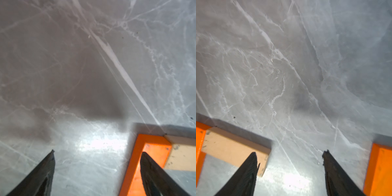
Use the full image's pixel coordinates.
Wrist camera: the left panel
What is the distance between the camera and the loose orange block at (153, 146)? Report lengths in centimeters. 10.2 centimeters
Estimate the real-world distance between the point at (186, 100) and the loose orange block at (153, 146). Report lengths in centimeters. 5.4 centimeters
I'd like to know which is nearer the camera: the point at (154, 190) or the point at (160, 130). the point at (154, 190)
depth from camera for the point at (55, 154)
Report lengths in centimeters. 11.0 centimeters
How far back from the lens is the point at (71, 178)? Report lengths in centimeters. 12.0 centimeters
